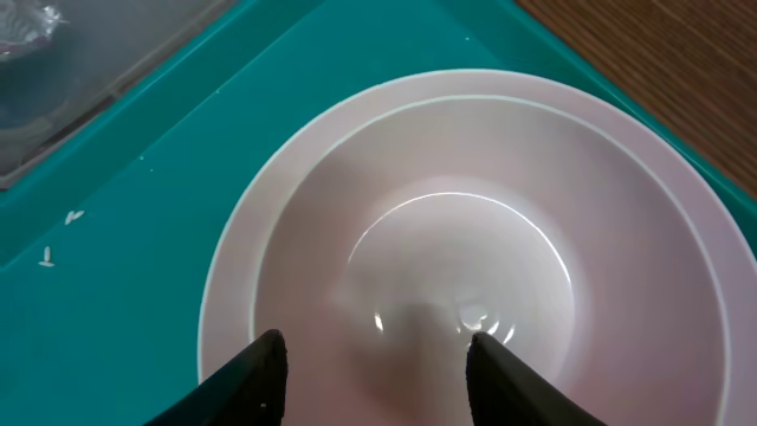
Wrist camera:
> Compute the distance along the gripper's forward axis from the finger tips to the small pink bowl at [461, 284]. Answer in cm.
Looks like 5.0 centimetres.
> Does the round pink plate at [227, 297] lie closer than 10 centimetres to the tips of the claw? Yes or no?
yes
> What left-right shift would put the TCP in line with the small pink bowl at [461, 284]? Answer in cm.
Something like 3.3 centimetres right.
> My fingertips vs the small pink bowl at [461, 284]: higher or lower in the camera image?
In the camera image, the fingertips appear lower than the small pink bowl at [461, 284].
